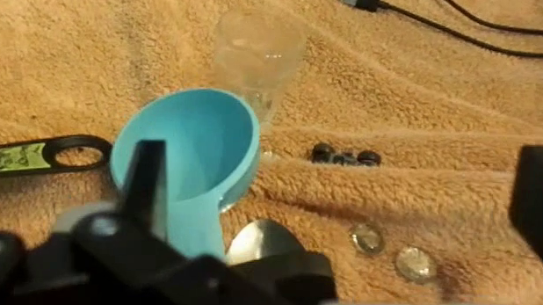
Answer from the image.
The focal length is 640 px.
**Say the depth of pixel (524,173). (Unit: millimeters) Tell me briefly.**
In this image, the depth of pixel (524,173) is roughly 160 millimeters.

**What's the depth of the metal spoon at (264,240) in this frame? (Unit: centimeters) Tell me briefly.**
From the viewpoint of this photo, the metal spoon at (264,240) is 31.2 centimeters away.

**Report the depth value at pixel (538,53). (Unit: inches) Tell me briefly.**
Along the camera's viewing axis, pixel (538,53) is 20.3 inches out.

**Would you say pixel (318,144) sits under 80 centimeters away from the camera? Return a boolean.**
true

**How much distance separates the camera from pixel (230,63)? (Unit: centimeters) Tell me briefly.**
From the viewpoint of this photo, pixel (230,63) is 35.8 centimeters away.

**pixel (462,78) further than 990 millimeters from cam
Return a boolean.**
false

